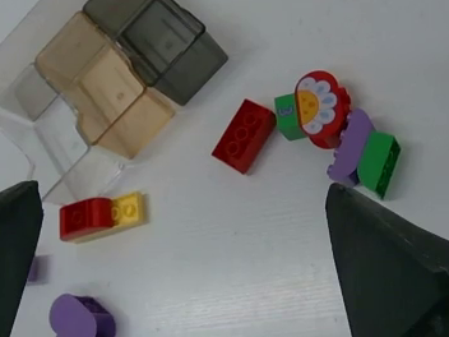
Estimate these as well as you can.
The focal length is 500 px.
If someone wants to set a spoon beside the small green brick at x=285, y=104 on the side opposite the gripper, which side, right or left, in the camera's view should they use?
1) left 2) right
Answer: 2
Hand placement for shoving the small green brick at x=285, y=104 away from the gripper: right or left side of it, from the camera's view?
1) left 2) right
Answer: 1
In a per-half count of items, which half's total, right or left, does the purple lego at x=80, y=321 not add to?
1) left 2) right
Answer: 2
